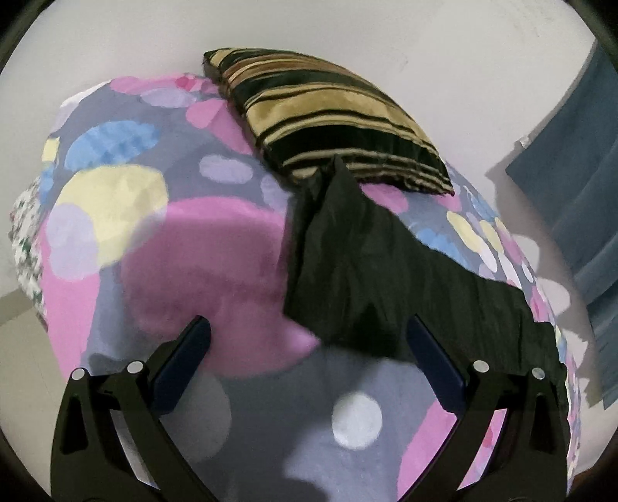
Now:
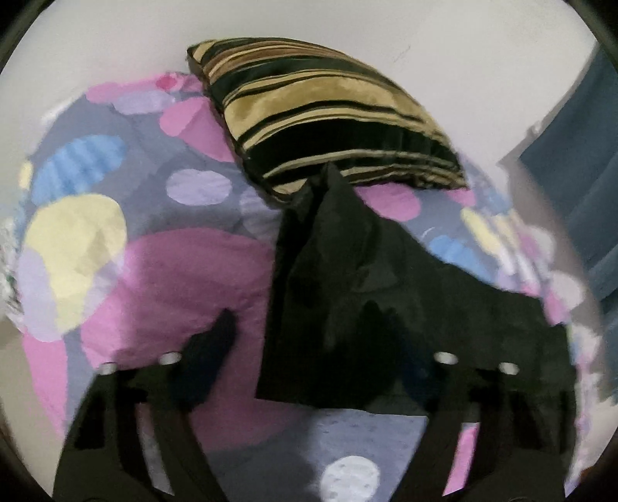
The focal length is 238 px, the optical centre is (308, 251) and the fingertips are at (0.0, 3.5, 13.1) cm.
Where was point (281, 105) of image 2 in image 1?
[296, 110]
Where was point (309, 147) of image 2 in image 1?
[319, 144]
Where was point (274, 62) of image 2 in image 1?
[288, 74]
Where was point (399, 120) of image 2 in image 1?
[392, 128]
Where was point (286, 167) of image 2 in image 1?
[301, 157]
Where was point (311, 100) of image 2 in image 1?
[321, 108]
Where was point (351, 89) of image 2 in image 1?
[353, 100]
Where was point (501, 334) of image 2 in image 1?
[483, 312]
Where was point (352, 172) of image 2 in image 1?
[351, 167]
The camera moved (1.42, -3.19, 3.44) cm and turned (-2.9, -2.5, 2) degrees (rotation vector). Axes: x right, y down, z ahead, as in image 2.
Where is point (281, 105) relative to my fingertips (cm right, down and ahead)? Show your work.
Match in image 1: (296, 110)
Lens distortion: too large to triangulate
Depth ≈ 16.6 cm
Right of the camera ≈ -2.2 cm
Down from the camera ≈ -11.8 cm
Offset = (right, down, depth) - fingertips = (-2.2, -11.8, 16.6) - (0.0, 3.5, 13.1) = (-2.2, -15.3, 3.5) cm
Between the fingers? no
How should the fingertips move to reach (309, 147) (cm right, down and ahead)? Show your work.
Match in image 1: (319, 144)
Lens distortion: too large to triangulate
Depth ≈ 16.0 cm
Right of the camera ≈ 0.1 cm
Down from the camera ≈ -7.5 cm
Offset = (right, down, depth) - fingertips = (0.1, -7.5, 16.0) - (0.0, 3.5, 13.1) = (0.1, -11.0, 2.9) cm
Between the fingers? no
